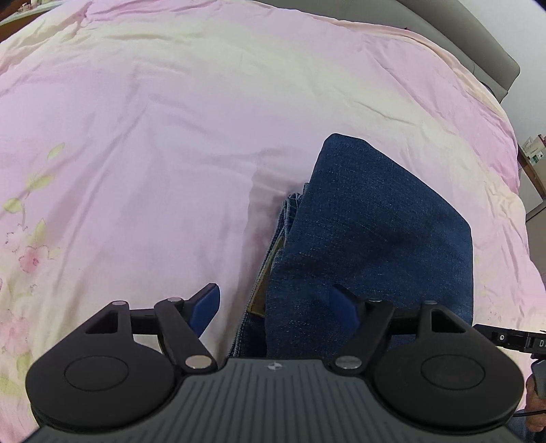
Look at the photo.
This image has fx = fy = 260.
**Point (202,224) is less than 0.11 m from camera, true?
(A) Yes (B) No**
B

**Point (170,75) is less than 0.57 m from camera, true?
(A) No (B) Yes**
B

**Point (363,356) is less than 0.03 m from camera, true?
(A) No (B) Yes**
A

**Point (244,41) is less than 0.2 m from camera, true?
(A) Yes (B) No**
B

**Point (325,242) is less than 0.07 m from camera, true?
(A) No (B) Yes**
A

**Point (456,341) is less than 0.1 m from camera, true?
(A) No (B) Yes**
B

